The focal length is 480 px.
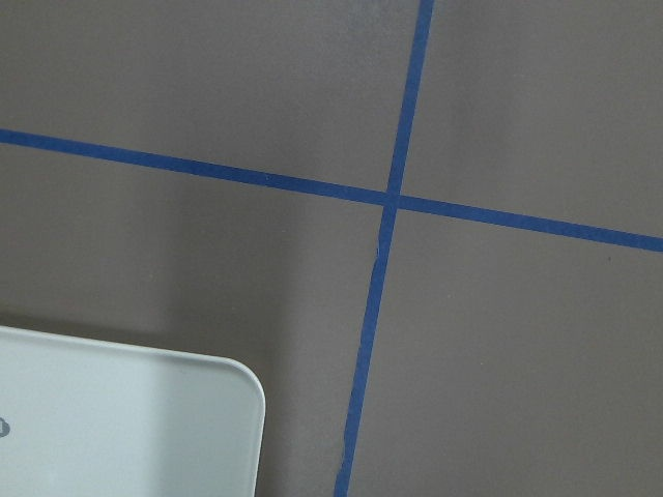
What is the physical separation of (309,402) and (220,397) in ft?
0.22

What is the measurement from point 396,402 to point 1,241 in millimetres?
319

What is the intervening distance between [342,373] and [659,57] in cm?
32.9

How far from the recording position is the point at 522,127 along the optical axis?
35.0cm

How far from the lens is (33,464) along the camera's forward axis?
358 millimetres

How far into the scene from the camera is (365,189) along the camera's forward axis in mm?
353

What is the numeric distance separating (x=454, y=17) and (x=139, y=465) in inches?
15.97

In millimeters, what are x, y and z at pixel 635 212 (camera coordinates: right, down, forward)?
(224, -25, 352)

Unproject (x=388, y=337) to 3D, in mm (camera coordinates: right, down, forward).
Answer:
(43, 67, 356)

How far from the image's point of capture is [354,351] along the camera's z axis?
1.171 ft

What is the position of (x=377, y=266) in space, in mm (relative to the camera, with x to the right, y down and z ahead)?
(34, 15, 355)

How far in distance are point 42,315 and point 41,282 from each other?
0.98 inches

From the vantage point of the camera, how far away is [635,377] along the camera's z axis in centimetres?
35.7

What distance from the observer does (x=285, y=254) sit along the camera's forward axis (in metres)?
0.35

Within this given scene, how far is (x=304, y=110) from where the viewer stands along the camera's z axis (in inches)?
13.82

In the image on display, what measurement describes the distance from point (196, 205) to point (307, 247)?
0.09m

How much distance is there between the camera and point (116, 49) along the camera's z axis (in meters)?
0.35

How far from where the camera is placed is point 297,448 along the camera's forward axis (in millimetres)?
360
